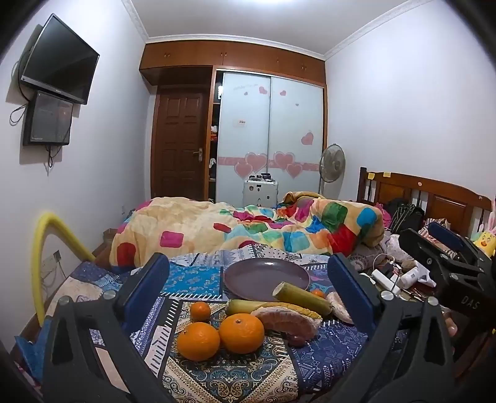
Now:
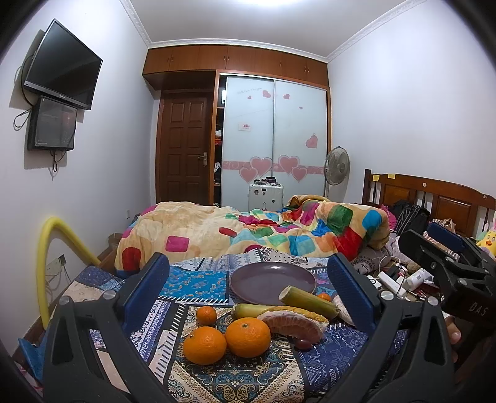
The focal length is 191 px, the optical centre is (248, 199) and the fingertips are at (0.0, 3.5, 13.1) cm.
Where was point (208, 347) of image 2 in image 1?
[202, 343]
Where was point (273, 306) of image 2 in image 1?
[267, 302]
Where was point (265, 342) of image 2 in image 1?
[258, 338]
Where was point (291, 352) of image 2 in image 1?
[285, 348]
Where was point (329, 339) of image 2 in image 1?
[323, 336]
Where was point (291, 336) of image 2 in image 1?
[285, 332]
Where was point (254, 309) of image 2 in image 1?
[248, 305]
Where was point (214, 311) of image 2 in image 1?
[207, 306]
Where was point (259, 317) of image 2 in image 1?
[252, 313]
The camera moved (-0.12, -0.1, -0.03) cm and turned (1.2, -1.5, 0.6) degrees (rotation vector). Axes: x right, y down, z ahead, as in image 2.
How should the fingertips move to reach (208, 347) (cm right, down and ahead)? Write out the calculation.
In image 1: (202, 343)
Lens distortion: too large to triangulate
Depth by eye ≈ 18.4 cm
Right of the camera ≈ -5.0 cm
Down from the camera ≈ 18.6 cm
From the fingertips = (right, down, depth) − fingertips = (-5.0, 18.6, 18.4) − (0.0, 3.5, 13.1) = (-5.0, 15.1, 5.3) cm
Would closing now pinch that exact spot? no
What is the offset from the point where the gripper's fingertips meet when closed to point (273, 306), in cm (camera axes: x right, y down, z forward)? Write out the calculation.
In image 1: (267, 302)
Lens distortion: too large to triangulate
Depth by eye ≈ 32.2 cm
Right of the camera ≈ 4.8 cm
Down from the camera ≈ 20.3 cm
From the fingertips = (right, down, depth) − fingertips = (4.8, 20.3, 32.2) − (0.0, 3.5, 13.1) = (4.8, 16.8, 19.1) cm
Would closing now pinch that exact spot? no
